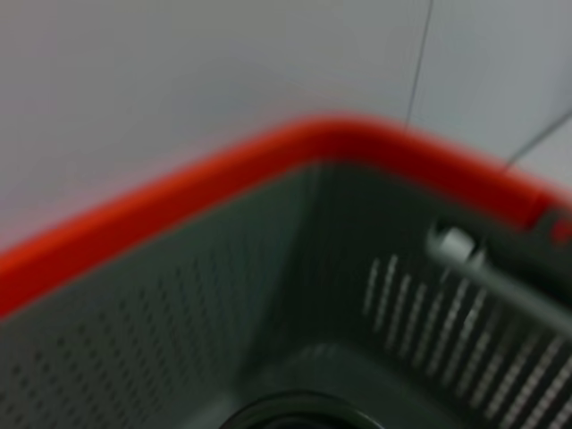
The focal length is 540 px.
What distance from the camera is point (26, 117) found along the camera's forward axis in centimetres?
19.0

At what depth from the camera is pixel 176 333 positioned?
0.300 m

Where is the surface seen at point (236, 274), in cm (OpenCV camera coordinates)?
(-2.5, 3.2, 30.7)

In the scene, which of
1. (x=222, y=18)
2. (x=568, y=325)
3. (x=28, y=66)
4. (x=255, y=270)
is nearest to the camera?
(x=28, y=66)

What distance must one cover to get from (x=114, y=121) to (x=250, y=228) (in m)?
0.101

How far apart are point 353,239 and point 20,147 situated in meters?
0.194

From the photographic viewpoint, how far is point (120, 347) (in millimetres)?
274

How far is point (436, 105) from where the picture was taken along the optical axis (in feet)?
1.297

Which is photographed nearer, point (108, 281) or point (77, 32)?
point (77, 32)

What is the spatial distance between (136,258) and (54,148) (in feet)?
0.211

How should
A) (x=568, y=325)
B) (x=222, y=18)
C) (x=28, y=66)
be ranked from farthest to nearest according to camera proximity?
(x=568, y=325)
(x=222, y=18)
(x=28, y=66)

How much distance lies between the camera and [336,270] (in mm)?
353

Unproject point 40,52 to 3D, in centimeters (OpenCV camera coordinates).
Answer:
(-7.9, -5.5, 18.1)

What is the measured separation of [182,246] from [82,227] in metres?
0.055

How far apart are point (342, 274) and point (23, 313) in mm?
194

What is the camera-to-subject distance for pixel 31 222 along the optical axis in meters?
0.216

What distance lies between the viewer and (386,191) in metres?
0.293

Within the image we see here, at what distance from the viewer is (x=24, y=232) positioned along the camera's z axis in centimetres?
21.7

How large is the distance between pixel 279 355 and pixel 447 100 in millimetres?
222

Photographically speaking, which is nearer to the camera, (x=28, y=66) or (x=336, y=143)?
(x=28, y=66)

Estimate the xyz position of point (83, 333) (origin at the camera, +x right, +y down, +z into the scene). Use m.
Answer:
(-0.090, 0.053, 0.251)

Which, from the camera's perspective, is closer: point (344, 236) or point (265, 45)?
point (265, 45)

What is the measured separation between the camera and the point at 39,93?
0.619ft
